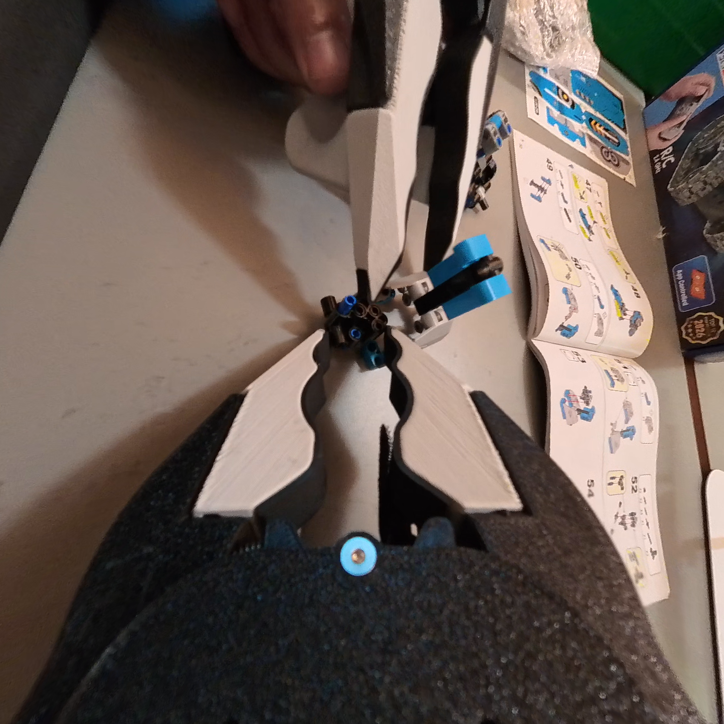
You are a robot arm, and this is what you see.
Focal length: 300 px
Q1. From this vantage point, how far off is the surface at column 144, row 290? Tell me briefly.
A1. From the viewpoint of this photo, the surface at column 144, row 290 is 127 mm away.

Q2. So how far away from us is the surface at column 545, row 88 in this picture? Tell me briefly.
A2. Measured from the camera, the surface at column 545, row 88 is 294 mm away.

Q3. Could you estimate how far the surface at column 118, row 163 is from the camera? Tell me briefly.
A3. The camera is separated from the surface at column 118, row 163 by 132 mm.

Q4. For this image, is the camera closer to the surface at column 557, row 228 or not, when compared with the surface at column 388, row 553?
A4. no

